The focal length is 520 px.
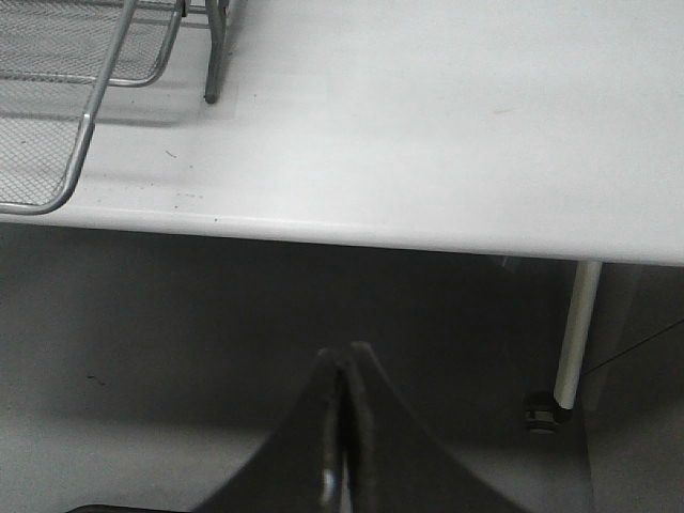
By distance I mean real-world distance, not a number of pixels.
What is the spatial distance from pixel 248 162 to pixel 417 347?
0.76 m

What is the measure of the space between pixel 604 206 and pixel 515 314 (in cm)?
75.3

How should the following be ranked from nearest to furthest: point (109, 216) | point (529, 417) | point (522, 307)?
point (109, 216)
point (529, 417)
point (522, 307)

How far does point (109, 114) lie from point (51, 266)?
866 millimetres

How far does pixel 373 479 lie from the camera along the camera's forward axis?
0.216 ft

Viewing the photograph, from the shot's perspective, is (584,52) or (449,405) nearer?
(584,52)

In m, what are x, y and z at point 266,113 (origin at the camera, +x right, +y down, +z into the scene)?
(-0.060, -0.109, 0.441)

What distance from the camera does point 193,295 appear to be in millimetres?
1135

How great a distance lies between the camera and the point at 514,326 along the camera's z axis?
43.44 inches

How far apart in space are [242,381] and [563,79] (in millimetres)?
829

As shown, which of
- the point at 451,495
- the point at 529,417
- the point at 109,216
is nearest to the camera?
the point at 451,495

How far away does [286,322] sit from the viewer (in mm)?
1110

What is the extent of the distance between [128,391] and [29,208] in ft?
2.80

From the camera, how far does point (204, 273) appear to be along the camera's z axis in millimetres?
1156

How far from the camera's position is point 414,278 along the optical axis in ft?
3.78

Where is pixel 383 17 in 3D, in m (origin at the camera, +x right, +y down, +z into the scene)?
(0.041, -0.211, 0.494)

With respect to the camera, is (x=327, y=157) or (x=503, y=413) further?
(x=503, y=413)

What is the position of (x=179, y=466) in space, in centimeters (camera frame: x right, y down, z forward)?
(-29.9, 41.6, 99.3)

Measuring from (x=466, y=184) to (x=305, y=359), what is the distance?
74.4 centimetres

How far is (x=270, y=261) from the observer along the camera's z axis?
3.817 ft

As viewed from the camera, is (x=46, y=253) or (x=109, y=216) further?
(x=46, y=253)

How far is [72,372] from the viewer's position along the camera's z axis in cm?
106.9

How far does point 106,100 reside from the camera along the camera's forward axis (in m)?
0.44
